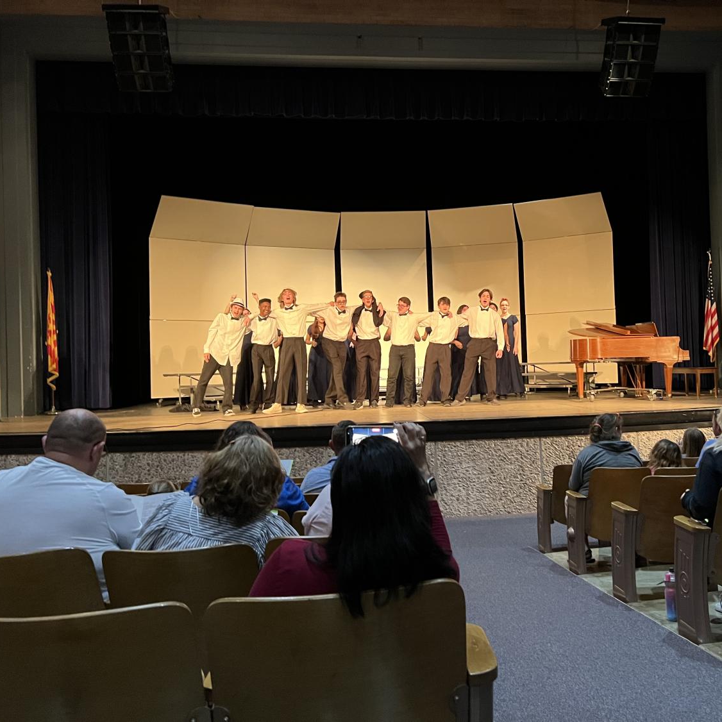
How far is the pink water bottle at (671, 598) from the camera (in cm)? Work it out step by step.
Endpoints: (669, 570), (671, 622)
Real span ≈ 23.0 cm
Span in the image = √((671 − 669)² + (622 − 570)²) = 52 px
Focal length ≈ 830 px
Depth = focal length × real span / span in the image = 830 × 23.0 / 52 = 367.1 cm
